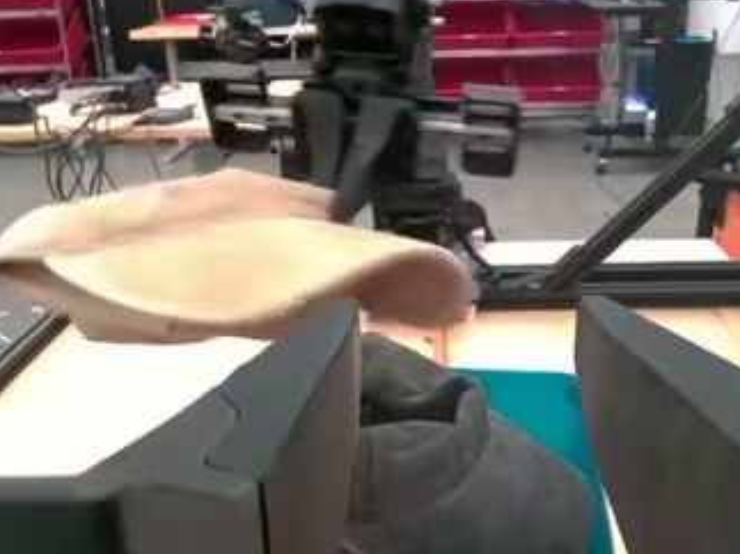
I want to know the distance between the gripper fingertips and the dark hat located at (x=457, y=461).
30.8 cm
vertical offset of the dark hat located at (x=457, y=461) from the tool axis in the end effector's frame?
20.6 cm down
